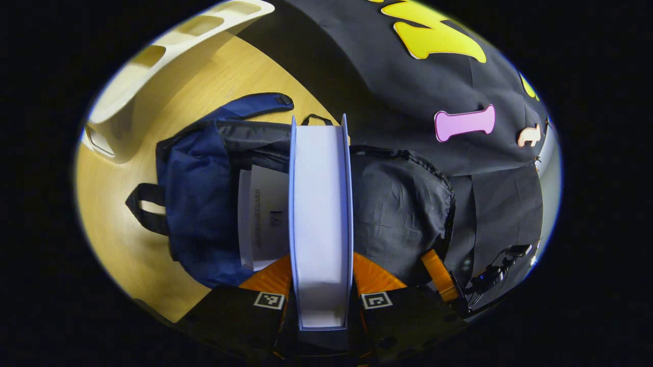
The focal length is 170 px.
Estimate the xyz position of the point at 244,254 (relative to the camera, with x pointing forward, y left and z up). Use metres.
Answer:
(0.196, 0.120, -0.116)

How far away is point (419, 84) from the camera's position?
0.31 m

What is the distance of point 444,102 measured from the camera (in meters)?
0.33

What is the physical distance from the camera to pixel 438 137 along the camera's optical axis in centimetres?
47.5

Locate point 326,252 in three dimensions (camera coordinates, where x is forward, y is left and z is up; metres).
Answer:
(0.096, -0.001, -0.049)

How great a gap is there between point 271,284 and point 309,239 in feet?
0.14

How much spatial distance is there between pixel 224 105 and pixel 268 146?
0.12 metres

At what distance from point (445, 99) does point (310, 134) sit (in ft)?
1.65

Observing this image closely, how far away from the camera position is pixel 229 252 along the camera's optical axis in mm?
183

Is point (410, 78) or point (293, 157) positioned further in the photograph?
point (410, 78)

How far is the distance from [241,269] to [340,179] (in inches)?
8.86

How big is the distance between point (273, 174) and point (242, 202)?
0.224 ft

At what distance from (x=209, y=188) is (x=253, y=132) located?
10.5 centimetres

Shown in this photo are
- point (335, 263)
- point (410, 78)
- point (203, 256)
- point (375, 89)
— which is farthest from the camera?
point (375, 89)

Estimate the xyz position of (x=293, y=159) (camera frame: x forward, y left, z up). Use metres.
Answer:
(0.105, 0.021, 0.020)

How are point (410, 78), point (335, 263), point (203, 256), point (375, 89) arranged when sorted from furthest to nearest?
1. point (375, 89)
2. point (410, 78)
3. point (203, 256)
4. point (335, 263)

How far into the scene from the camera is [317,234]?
3.85 inches

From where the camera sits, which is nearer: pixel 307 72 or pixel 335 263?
pixel 335 263

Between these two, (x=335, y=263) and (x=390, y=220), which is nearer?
(x=335, y=263)

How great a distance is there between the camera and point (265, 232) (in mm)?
216

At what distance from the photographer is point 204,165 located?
0.16 meters

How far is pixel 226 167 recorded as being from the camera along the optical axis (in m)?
0.18

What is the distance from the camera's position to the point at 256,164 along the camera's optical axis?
0.24m
